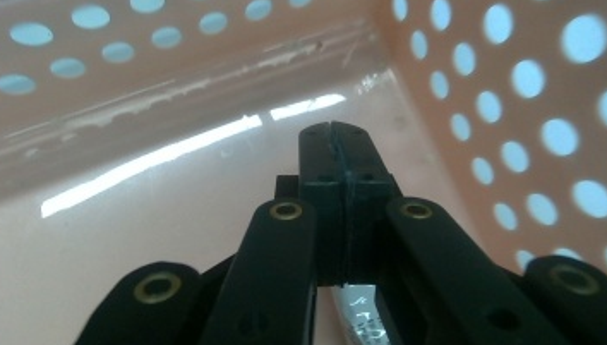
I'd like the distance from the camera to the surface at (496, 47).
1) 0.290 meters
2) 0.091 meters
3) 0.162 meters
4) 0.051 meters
2

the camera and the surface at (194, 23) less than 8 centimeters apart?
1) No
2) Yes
1

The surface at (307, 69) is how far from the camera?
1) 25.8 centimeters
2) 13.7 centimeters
2

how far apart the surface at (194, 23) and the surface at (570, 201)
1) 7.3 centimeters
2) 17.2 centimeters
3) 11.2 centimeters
3

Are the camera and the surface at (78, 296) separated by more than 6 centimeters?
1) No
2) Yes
2

